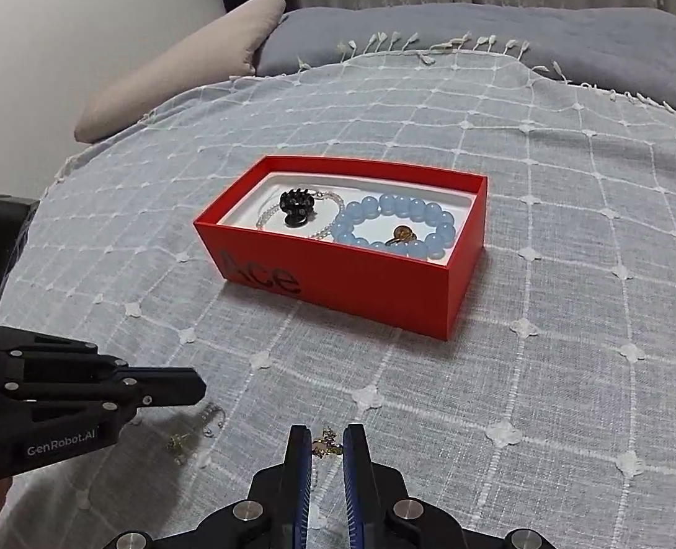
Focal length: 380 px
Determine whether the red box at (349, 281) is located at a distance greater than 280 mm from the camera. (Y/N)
N
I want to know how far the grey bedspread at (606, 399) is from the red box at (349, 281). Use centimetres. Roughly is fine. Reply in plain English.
Straight-line distance, the grey bedspread at (606, 399) to the red box at (349, 281): 16 cm.
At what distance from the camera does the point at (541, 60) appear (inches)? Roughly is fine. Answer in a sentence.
Looking through the camera, the point at (541, 60) is about 21 in away.
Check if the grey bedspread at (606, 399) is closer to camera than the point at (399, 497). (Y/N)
N
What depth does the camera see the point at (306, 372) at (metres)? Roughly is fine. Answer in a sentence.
Relative to the camera, the point at (306, 372) sits at a depth of 0.22 m.
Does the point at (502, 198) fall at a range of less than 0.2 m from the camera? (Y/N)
N
